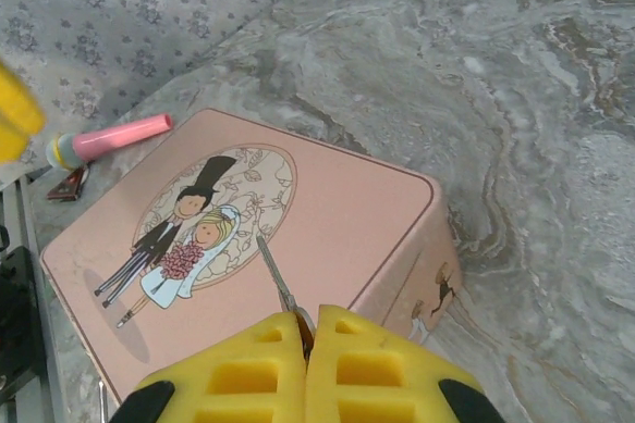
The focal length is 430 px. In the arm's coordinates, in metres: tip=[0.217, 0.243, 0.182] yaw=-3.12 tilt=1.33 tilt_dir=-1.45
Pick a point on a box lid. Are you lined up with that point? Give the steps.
Box lid: at (321, 206)
Spot straight below the gripper: below the image
Offset right in the image ≈ -0.019 m
Offset up in the image ≈ 0.117 m
Image right, in the arm's axes = (cos(yaw), sin(yaw)) = (cos(-3.12), sin(-3.12)) = (-1.000, -0.022)
Image up, in the arm's axes = (-sin(yaw), cos(yaw)) = (0.022, -1.000)
Move = offset right × image right + offset up × image up = -0.019 × (-1.000, -0.022) + 0.117 × (0.022, -1.000) = (0.022, -0.117) m
Goal = tip + move = (0.217, 0.243) + (0.022, -0.117) = (0.239, 0.126) m
Length of the move = √(0.022² + (-0.117)²) = 0.119 m
Lined up (within 0.02 m)? 0.119 ≥ 0.02, so no
